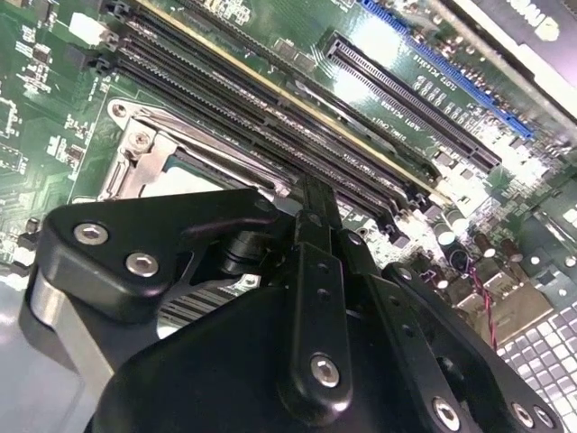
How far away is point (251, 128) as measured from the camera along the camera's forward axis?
0.154m

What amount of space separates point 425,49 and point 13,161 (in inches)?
7.27

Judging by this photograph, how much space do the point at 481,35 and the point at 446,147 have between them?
3.63 inches

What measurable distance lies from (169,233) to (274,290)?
0.093 feet

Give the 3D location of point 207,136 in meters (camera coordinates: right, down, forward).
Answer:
(-0.034, -0.034, 0.154)

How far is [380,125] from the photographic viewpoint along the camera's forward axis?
0.509 ft

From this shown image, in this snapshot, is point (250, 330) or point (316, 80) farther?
point (316, 80)

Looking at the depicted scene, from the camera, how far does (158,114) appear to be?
0.488ft

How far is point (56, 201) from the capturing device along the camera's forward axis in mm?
174

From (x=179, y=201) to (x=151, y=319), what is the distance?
0.033 metres

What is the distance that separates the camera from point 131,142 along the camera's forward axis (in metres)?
0.151

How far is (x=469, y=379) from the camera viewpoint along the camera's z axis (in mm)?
90

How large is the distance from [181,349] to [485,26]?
84 mm

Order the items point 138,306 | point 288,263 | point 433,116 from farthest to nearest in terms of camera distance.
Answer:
1. point 433,116
2. point 288,263
3. point 138,306

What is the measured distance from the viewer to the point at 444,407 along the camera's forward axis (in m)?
0.065

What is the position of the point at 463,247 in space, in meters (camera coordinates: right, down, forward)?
(0.095, 0.018, 0.190)

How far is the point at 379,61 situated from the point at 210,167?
0.271 feet

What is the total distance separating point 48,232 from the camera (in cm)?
6.7

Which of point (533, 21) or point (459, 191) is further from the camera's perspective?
point (459, 191)

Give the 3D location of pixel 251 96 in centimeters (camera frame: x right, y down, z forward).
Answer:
(-1.5, -4.8, 14.5)

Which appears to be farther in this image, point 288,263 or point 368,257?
point 368,257

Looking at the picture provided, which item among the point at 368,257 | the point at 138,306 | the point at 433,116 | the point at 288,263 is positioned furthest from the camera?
the point at 433,116

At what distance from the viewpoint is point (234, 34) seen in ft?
0.428
